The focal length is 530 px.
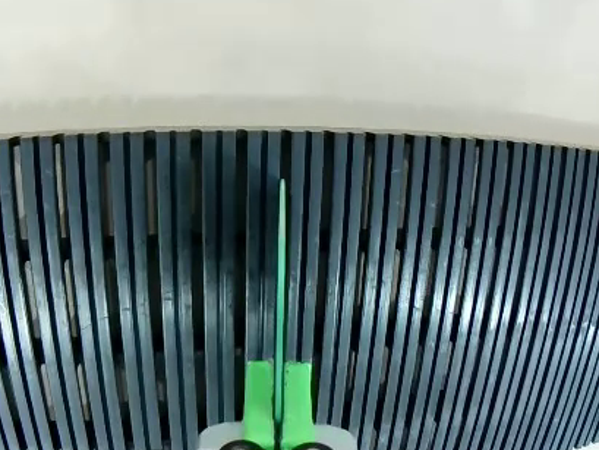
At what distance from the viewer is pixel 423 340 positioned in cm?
22.1

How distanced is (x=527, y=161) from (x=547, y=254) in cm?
4.5

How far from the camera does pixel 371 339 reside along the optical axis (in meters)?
0.216

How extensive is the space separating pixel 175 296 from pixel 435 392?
0.417 feet

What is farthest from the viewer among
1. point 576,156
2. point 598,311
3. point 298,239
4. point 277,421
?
point 598,311

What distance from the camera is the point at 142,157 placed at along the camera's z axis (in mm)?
173

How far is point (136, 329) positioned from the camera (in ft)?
0.619

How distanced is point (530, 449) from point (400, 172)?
0.602 ft

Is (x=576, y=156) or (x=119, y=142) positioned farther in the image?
(x=576, y=156)

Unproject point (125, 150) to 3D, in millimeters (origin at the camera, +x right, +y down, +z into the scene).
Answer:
(-60, -26, 174)

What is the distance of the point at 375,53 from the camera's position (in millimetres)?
206

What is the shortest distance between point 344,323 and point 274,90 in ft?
0.317

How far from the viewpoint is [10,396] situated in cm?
18.3

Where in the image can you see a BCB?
(281, 267)

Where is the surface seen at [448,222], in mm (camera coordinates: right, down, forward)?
(61, -2, 208)

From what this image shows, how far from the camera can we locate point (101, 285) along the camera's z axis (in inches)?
7.07

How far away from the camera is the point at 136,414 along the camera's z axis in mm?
196
